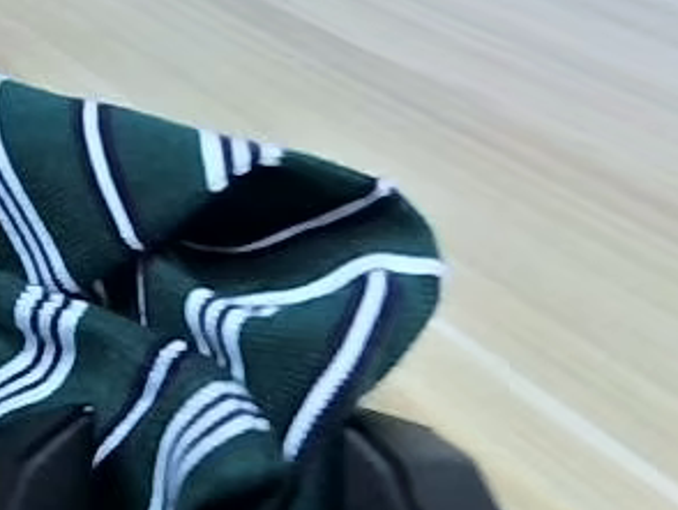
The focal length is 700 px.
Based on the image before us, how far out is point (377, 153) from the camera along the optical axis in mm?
241

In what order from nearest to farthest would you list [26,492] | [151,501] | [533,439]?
[26,492], [151,501], [533,439]

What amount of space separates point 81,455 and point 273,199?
48mm

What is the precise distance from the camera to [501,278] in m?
0.194

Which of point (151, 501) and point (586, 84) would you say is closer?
point (151, 501)

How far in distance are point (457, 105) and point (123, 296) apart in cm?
20.4

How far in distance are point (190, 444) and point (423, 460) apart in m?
0.032

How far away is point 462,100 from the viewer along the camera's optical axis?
29.8 cm

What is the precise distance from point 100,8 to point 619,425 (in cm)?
25.4

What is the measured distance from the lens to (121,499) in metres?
0.089

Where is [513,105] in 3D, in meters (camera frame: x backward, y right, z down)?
(-0.305, 0.066, -0.057)

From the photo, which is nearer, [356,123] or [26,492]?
[26,492]

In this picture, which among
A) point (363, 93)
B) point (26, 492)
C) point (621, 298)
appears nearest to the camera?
point (26, 492)

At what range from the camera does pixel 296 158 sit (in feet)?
0.351

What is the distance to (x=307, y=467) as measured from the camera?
3.50 inches

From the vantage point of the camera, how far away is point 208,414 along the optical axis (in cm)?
9.3

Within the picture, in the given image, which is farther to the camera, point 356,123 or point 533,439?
point 356,123

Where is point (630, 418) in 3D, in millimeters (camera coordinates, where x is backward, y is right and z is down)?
(-160, 62, 36)

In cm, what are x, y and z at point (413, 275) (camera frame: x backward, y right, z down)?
(-10.4, 1.0, 0.3)

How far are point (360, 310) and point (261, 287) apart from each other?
0.054 feet

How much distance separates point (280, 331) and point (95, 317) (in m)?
0.034

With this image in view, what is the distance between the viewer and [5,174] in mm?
119

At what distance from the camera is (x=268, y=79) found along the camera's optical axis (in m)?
0.273
